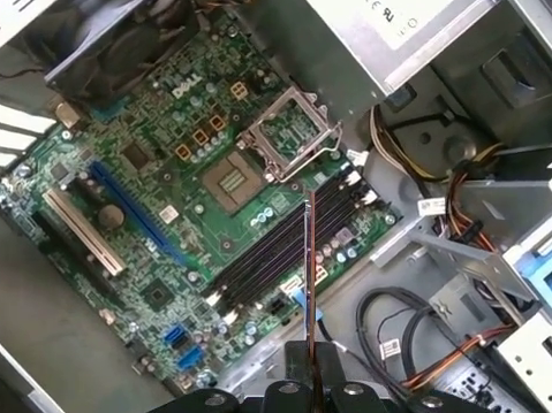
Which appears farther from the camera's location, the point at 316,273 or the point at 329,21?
the point at 316,273

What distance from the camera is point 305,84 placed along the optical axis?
36.2 centimetres

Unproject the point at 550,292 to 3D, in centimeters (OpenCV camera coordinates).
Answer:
(14.4, 4.5, 23.6)

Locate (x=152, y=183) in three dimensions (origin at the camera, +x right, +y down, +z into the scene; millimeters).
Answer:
(-102, -19, 378)

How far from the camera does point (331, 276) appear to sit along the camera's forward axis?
386 mm

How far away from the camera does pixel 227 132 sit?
14.89 inches

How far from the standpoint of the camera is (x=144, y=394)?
0.35 m

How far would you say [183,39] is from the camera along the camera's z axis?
0.32 m

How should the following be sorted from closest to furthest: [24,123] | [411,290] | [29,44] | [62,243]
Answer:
[29,44], [24,123], [62,243], [411,290]

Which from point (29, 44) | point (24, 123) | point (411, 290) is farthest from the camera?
point (411, 290)

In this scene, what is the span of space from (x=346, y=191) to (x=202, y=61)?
160mm

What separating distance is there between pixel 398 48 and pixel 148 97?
217 mm

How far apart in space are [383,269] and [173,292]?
18.4 cm

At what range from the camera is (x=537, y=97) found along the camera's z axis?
9.63 inches

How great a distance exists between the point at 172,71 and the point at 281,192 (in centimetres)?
13.4

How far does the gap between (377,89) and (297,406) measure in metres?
0.18

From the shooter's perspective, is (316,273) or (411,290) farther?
(411,290)

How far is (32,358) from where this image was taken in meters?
0.28

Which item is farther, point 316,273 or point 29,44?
point 316,273

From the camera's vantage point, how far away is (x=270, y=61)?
38.5cm

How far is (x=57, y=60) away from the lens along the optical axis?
0.24 metres

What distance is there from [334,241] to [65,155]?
0.763ft

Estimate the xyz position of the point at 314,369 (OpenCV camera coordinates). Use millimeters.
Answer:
(12, 50, 139)
